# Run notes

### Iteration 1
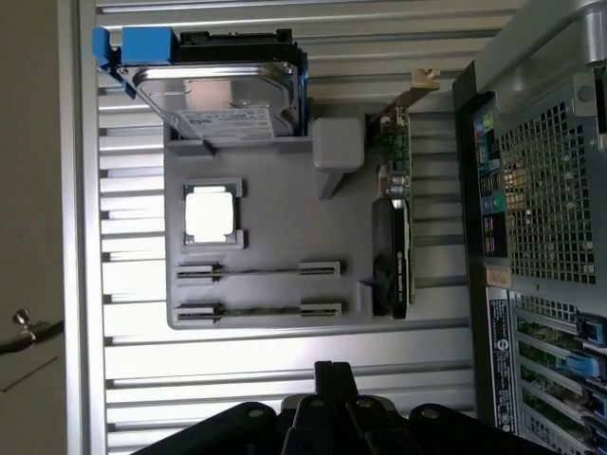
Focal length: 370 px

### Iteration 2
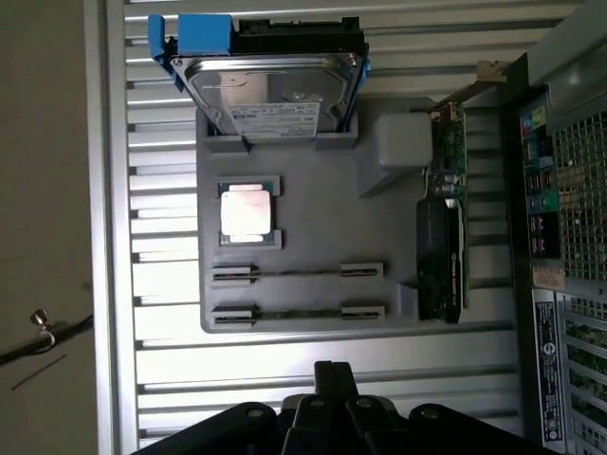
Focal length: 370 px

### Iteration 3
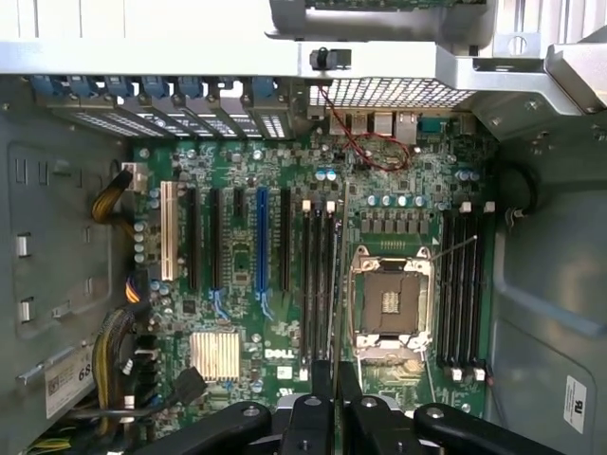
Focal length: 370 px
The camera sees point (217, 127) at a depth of 284 mm.
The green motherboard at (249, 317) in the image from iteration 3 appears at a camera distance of 342 mm.
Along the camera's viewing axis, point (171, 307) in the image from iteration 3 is 342 mm out.
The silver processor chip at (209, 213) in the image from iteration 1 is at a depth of 333 mm.
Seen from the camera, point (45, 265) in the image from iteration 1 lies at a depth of 1218 mm.
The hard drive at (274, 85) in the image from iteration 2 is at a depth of 213 mm.
